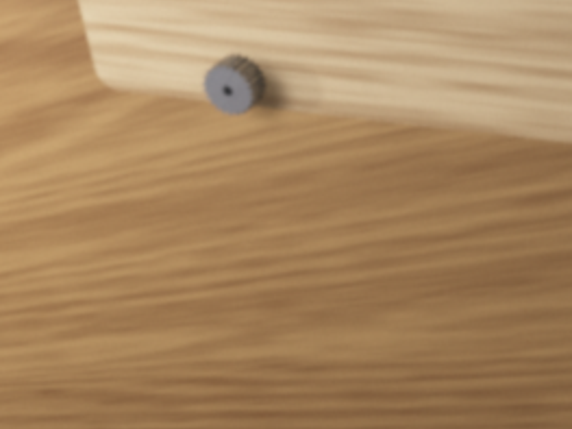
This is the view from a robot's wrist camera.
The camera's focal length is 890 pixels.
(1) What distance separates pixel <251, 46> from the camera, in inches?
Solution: 17.3 in
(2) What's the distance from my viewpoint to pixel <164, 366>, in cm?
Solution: 61.2 cm
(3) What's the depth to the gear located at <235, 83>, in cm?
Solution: 43.7 cm
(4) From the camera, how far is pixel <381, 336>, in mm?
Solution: 512 mm
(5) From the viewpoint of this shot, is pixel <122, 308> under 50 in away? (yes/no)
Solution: Yes
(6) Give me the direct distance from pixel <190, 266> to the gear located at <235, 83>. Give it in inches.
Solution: 5.8 in
